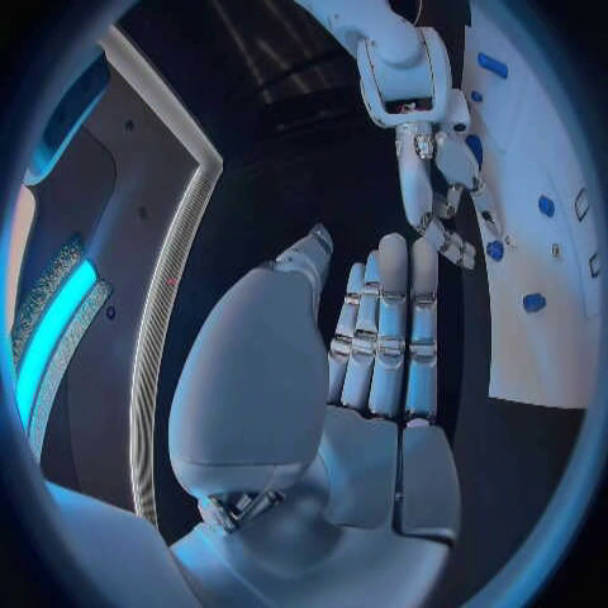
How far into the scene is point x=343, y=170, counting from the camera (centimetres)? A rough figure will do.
80 centimetres
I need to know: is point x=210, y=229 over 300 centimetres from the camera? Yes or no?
No
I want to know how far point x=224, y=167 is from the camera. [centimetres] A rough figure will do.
131 centimetres
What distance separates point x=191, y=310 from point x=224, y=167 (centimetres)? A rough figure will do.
115 centimetres
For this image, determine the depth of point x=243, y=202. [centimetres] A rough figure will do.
100 centimetres
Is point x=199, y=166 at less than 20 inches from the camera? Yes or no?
No
